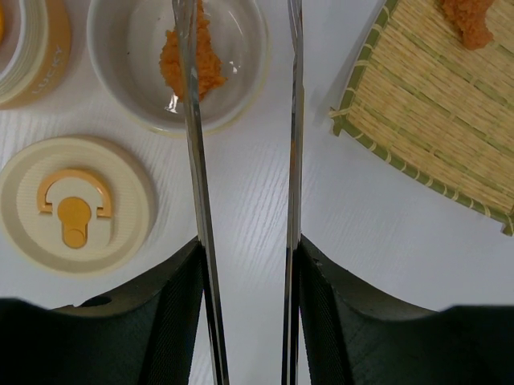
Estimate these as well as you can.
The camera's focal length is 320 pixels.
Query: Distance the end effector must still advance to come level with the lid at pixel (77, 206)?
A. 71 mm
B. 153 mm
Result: A.
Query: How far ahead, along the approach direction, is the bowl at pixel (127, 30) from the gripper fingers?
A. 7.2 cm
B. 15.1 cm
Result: B.
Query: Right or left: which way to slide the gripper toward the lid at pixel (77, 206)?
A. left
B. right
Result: A.
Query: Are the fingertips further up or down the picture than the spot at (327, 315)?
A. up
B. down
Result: A.
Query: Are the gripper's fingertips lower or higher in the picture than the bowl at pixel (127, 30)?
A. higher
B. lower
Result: B.
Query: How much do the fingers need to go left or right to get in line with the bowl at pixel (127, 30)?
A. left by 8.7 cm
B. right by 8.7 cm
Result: A.
